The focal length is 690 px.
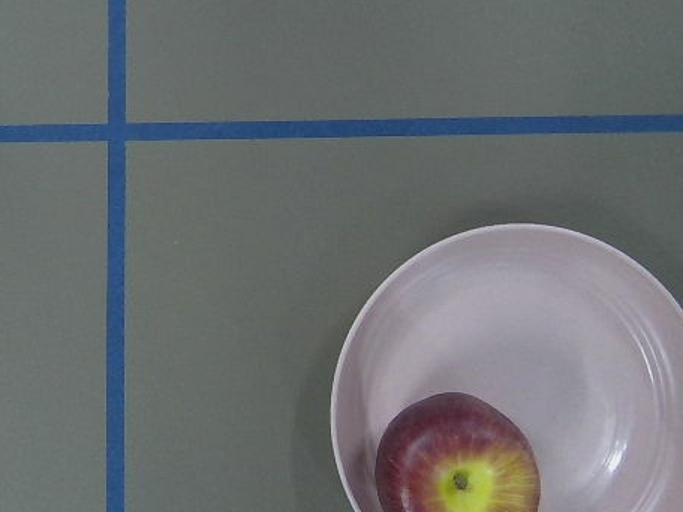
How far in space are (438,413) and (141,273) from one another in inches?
7.20

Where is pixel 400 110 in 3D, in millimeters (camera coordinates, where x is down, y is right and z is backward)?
(-87, 35, -414)

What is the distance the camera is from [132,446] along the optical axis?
391mm

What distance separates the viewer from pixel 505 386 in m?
0.405

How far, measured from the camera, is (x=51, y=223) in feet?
1.297

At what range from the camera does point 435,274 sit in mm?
396

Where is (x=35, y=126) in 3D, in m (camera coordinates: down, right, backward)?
(-0.076, -0.181, -0.397)

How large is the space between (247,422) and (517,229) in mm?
184

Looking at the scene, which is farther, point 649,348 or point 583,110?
point 583,110

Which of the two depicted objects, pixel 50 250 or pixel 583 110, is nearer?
pixel 50 250

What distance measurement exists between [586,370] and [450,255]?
0.339 feet

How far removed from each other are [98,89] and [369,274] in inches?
7.67

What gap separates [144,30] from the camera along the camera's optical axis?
406 mm

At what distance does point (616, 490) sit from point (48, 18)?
0.424 meters

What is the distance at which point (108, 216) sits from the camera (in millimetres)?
398

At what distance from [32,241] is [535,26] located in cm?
32.5

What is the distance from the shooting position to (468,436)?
0.345 meters

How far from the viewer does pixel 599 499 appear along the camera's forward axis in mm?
399

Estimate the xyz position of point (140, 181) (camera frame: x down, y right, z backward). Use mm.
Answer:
(-44, -118, -400)

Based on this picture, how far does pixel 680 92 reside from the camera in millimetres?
426
